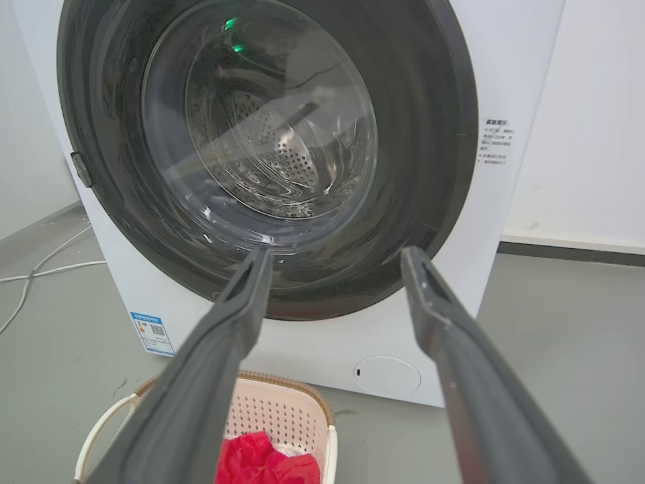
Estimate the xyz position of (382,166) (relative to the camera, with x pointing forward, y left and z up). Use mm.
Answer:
(364, -66, 84)

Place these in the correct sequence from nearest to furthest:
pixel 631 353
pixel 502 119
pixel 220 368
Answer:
pixel 220 368 → pixel 502 119 → pixel 631 353

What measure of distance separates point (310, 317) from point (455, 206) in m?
0.248

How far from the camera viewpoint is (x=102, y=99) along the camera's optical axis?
15.70 inches

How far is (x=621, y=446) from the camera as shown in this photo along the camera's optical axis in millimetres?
526

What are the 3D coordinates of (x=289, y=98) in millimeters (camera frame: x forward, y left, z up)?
(405, 40, 176)

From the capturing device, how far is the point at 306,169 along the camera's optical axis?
17.77 inches

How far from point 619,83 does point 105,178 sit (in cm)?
107.7

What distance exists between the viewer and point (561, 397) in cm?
61.3

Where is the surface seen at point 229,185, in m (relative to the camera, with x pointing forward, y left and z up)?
(0.482, 0.134, 0.082)

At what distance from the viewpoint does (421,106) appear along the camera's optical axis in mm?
311

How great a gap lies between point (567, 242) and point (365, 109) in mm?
934

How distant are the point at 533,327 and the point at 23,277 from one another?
143.3 centimetres

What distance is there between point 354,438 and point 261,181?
45.6cm

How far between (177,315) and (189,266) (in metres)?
0.169

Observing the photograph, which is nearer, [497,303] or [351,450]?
[351,450]

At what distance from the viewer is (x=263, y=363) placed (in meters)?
0.631

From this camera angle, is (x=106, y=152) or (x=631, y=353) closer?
(x=106, y=152)

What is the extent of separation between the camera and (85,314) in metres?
0.862

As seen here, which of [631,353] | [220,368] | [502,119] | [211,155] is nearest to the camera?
[220,368]

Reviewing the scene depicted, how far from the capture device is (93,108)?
40.4cm

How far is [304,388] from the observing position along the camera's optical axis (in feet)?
1.594

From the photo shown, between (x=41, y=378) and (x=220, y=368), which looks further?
(x=41, y=378)
